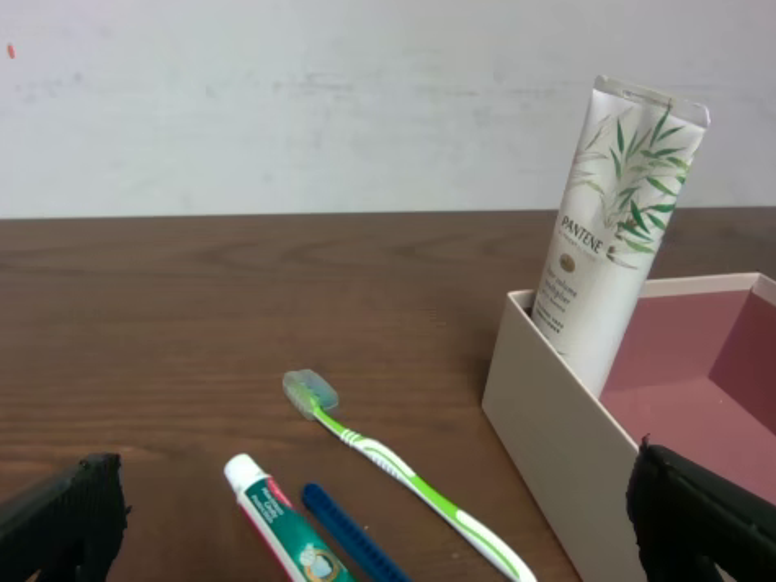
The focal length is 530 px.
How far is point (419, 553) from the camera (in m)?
0.265
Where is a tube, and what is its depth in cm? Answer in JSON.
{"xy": [644, 129], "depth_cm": 22.8}
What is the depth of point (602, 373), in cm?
27.9
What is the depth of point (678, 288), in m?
0.347
